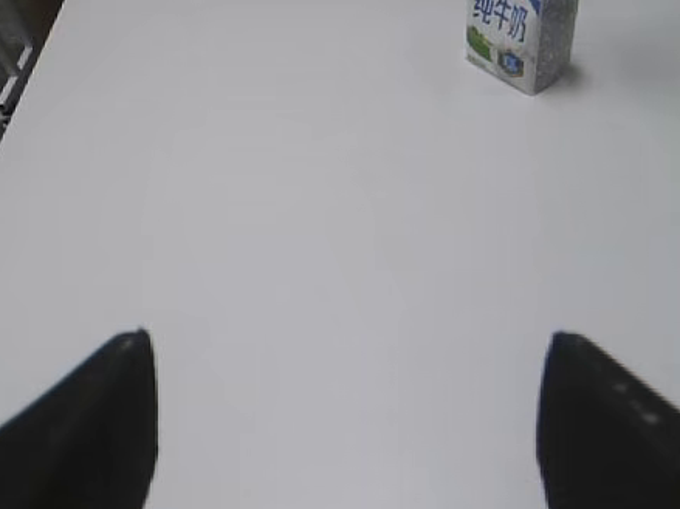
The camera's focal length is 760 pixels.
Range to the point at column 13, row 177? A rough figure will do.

49 cm

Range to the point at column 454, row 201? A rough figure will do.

45 cm

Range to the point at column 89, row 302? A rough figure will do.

43 cm

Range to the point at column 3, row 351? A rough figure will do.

41 cm

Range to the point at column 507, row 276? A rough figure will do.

42 cm

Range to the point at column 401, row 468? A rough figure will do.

36 cm

